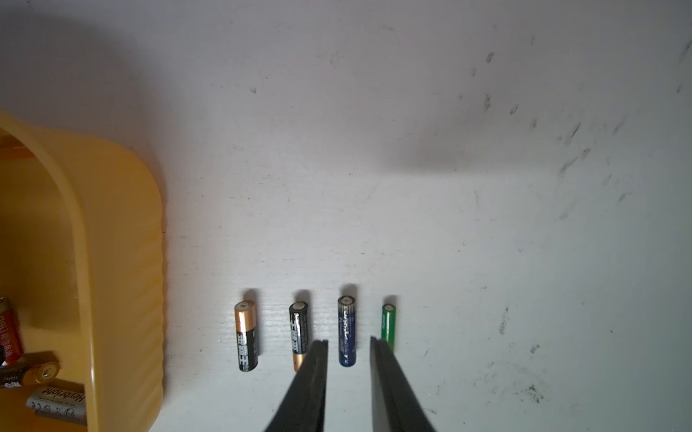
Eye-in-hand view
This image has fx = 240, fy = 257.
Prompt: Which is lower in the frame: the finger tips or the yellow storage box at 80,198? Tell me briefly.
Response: The finger tips are lower in the frame.

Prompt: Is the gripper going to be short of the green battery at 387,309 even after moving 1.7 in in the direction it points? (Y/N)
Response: Y

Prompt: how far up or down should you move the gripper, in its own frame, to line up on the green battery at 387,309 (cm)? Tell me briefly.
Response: Move the gripper 4.8 cm down.

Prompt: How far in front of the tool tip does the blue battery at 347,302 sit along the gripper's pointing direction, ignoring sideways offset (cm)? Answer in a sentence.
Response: The forward distance from the fingertips along the gripper's pointing direction to the blue battery at 347,302 is 6.6 cm.

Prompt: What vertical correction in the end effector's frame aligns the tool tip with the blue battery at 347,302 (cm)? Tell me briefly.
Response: Shift 4.2 cm down.

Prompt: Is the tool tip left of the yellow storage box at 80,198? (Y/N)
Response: N

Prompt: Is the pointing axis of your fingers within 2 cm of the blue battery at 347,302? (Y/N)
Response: N

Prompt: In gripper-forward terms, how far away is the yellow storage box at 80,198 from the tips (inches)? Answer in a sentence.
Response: The fingertips would draw even with the yellow storage box at 80,198 after a forward move of 1.5 in.

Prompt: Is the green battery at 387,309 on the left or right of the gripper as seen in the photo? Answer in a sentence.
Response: With the gripper as reference, the green battery at 387,309 sits to the right.

